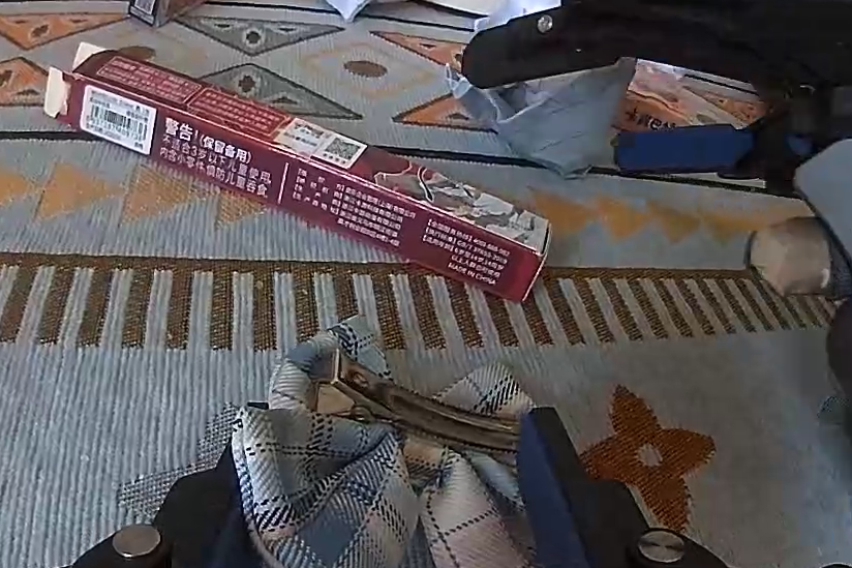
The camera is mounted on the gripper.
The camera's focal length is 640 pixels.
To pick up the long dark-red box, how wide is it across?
1.0 inches
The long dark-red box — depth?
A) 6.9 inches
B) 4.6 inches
A
